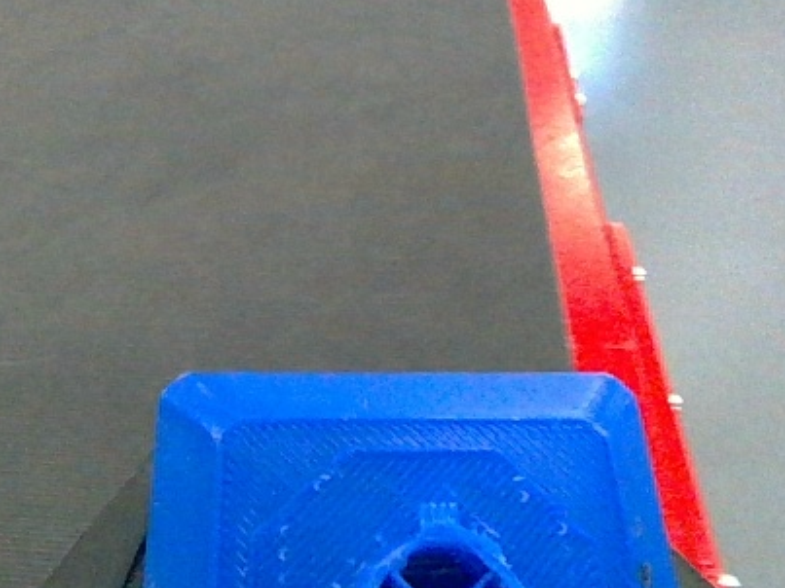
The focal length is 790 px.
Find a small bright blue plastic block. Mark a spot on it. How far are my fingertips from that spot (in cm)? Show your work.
Where the fingertips would meet: pixel (378, 457), depth ~ 10.0 cm
Small bright blue plastic block: pixel (435, 551), depth ~ 6.3 cm
Ahead = object depth - fingertip depth = 6.3 - 10.0 = -3.7 cm
Right of the fingertips ~ 0.1 cm
Down from the fingertips ~ -0.1 cm
Straight-line distance = sqrt(ahead**2 + right**2 + down**2) = sqrt((-3.7)**2 + 0.1**2 + (-0.1)**2) = 3.7 cm
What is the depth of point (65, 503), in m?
0.313
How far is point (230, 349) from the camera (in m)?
0.374
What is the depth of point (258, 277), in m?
0.416
